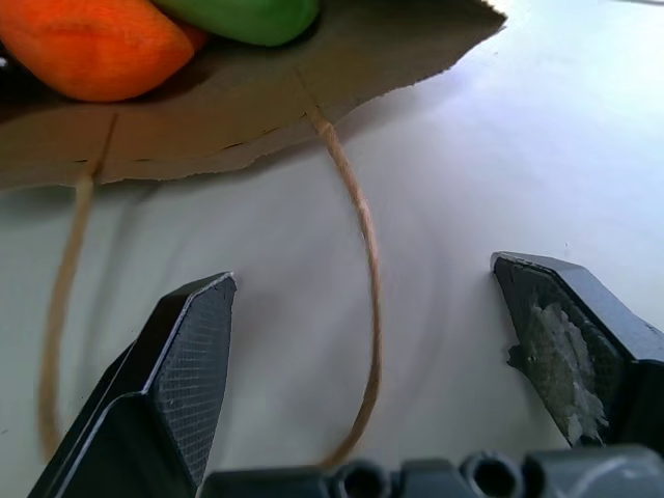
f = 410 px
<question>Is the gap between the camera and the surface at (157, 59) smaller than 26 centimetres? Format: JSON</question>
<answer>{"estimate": true}</answer>
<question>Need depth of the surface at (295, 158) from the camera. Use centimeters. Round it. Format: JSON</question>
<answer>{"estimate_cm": 13}</answer>
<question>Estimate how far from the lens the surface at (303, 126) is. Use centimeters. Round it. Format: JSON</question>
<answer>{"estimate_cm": 13}</answer>
